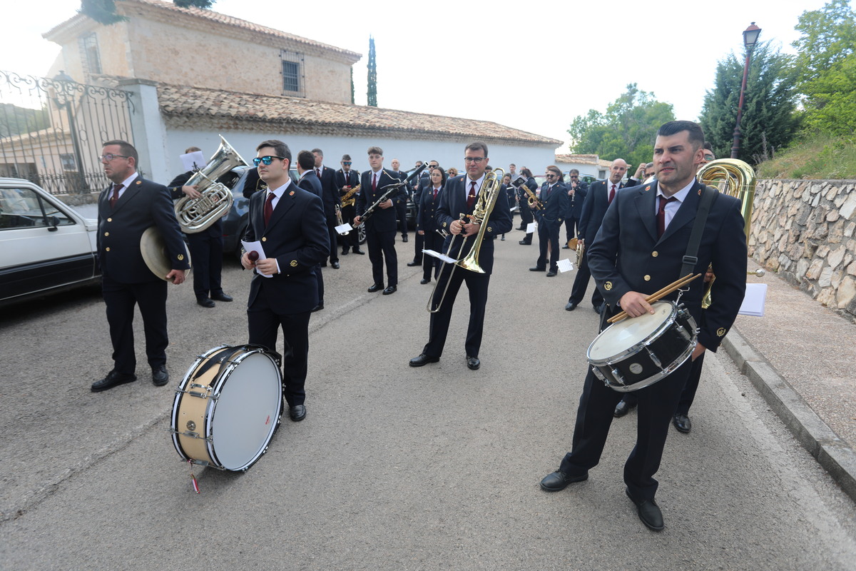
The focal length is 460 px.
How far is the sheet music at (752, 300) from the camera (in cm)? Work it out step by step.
Edges: (755, 283), (751, 316)
Physical size ≈ 22.6 cm
Size in the image = √((755 − 751)² + (316 − 283)²) = 33 px
Depth = focal length × physical size ÷ size in the image = 460 × 22.6 ÷ 33 = 315.0 cm
